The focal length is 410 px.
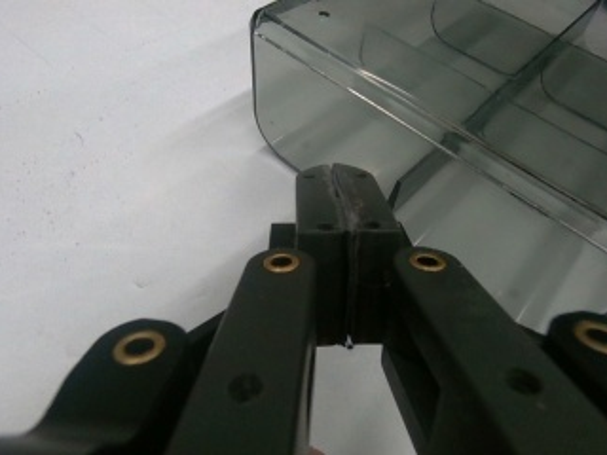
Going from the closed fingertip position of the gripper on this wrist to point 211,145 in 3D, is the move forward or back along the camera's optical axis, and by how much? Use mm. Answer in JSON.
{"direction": "forward", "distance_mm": 47}

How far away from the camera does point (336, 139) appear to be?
12.6 centimetres

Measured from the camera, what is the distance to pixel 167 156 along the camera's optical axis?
0.149 m

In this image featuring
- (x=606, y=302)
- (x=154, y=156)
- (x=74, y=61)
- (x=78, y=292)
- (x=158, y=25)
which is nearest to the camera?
(x=606, y=302)

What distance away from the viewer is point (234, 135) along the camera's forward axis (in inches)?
6.24

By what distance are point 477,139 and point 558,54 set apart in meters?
0.169

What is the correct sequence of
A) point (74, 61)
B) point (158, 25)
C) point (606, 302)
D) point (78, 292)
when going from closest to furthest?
1. point (606, 302)
2. point (78, 292)
3. point (74, 61)
4. point (158, 25)

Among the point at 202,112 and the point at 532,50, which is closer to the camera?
the point at 202,112

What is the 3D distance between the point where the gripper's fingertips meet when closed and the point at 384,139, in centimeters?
2.5

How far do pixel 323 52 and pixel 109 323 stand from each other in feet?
0.307

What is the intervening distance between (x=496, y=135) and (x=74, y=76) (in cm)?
17.6

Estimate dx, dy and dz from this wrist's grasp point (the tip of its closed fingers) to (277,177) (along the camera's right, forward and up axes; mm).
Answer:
(-15, 41, 14)

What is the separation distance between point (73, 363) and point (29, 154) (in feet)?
0.262

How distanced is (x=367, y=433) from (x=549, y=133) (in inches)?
5.86

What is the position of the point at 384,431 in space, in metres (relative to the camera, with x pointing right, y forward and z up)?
(0.020, 0.103, -0.051)

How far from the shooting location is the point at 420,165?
0.108 metres

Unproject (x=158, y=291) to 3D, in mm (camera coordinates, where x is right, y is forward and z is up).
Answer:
(-42, 119, -18)

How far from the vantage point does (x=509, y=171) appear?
91 millimetres

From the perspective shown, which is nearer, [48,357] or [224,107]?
[48,357]

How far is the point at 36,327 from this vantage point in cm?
10.9

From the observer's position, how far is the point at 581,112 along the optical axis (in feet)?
0.614

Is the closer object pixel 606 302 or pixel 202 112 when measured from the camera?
pixel 606 302

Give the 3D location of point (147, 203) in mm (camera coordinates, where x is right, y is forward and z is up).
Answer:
(-51, 136, 8)

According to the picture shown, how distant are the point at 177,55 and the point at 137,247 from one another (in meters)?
0.101

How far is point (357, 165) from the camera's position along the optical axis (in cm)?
12.7

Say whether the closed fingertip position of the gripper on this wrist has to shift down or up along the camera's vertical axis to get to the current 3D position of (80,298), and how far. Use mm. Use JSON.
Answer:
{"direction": "down", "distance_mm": 24}

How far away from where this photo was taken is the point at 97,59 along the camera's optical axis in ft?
0.582
